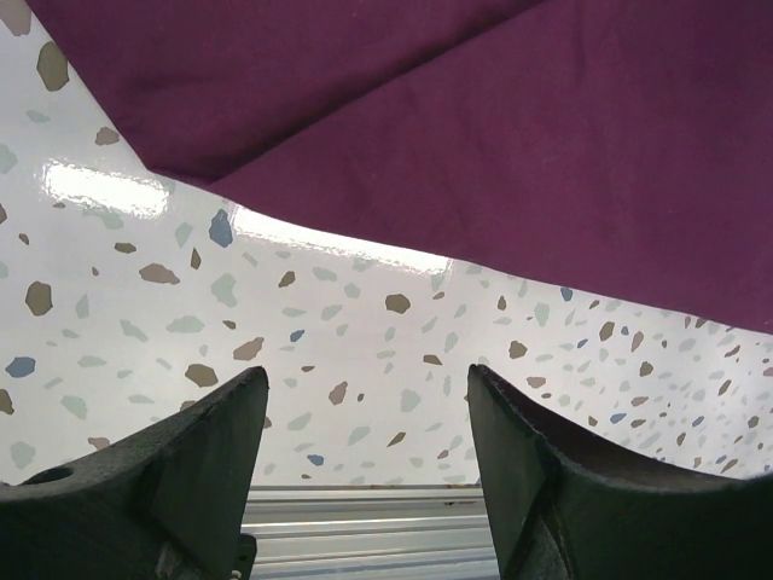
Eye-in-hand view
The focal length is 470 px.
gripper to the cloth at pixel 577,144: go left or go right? Right
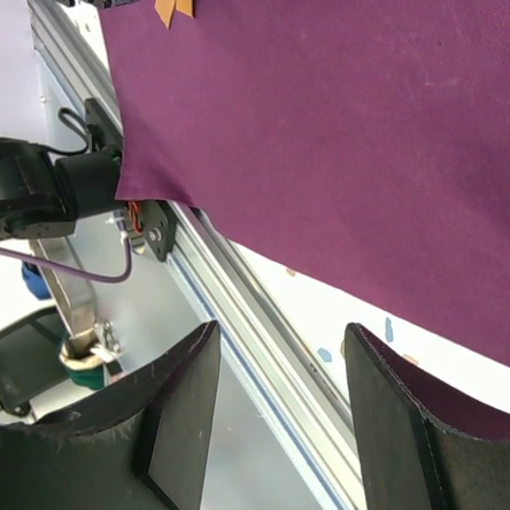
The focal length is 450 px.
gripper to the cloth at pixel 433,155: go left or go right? Right
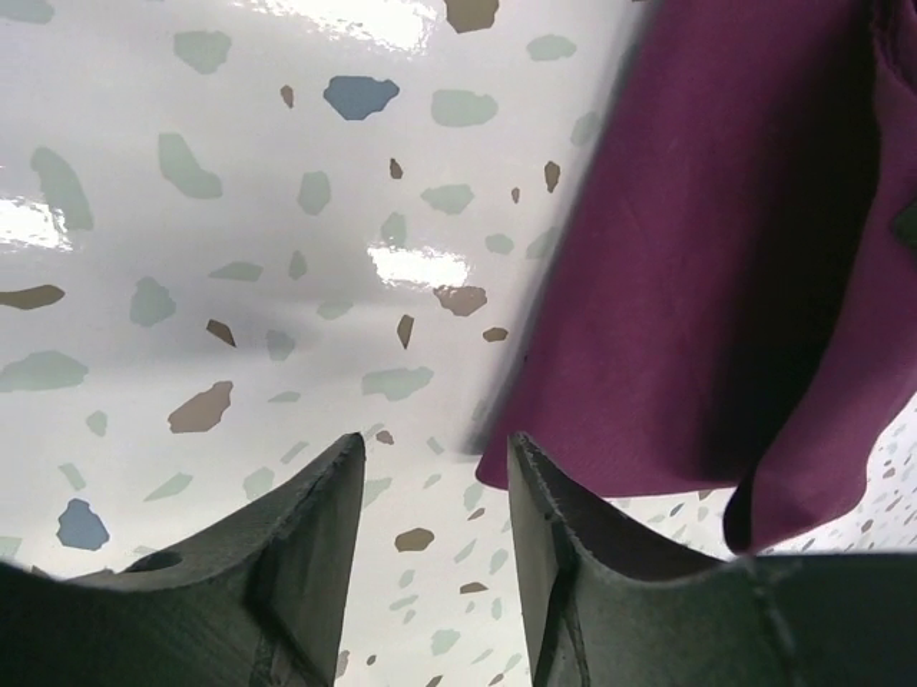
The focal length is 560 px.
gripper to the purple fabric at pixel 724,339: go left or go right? Right
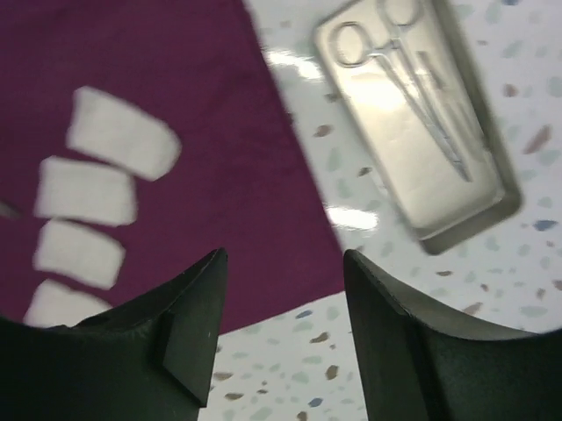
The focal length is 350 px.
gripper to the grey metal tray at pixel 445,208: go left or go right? Right
